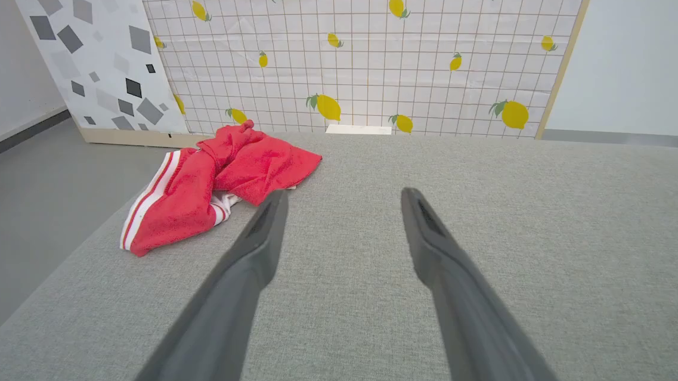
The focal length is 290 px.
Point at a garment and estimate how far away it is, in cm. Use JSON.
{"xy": [243, 164], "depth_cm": 32.0}
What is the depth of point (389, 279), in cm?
24.2
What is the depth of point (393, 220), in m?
0.295
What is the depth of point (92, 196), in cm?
98.7
